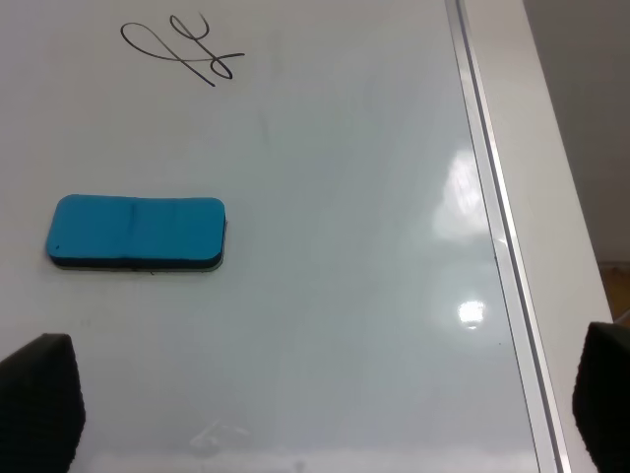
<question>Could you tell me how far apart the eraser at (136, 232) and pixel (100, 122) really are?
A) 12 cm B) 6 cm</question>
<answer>A) 12 cm</answer>
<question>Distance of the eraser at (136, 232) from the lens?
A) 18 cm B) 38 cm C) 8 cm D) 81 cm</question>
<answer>B) 38 cm</answer>
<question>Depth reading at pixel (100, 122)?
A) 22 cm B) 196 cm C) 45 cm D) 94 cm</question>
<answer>C) 45 cm</answer>
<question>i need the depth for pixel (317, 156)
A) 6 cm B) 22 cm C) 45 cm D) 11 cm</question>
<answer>C) 45 cm</answer>
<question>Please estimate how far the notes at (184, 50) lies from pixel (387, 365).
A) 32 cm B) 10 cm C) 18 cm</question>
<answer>A) 32 cm</answer>
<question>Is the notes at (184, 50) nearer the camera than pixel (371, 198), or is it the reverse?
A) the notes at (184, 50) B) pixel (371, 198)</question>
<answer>B) pixel (371, 198)</answer>
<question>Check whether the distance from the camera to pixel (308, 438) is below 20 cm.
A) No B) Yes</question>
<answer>A) No</answer>
